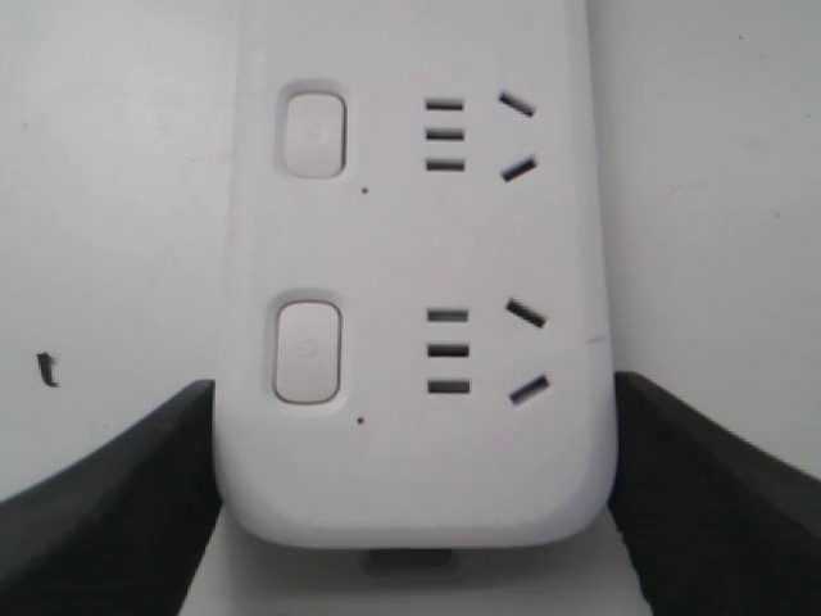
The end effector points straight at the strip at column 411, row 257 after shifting 0cm to the left and 4cm up.
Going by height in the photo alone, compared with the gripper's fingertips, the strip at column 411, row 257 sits higher.
